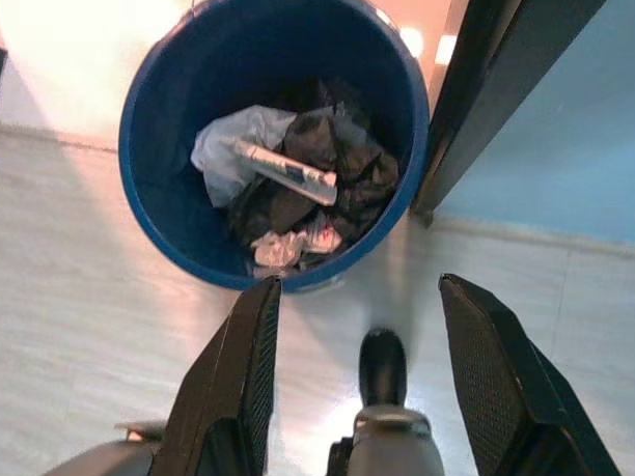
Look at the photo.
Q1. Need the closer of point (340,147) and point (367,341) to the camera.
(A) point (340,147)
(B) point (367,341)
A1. (A) point (340,147)

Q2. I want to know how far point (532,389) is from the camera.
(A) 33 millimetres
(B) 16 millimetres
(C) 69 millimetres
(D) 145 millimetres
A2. (C) 69 millimetres

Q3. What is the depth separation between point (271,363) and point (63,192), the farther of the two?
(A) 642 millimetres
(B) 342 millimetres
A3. (A) 642 millimetres

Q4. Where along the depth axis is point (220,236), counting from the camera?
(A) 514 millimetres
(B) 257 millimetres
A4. (A) 514 millimetres

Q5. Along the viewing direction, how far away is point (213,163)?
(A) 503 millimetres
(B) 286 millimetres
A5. (A) 503 millimetres

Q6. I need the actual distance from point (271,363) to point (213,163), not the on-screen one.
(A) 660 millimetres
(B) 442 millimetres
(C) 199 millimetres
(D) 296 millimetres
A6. (B) 442 millimetres

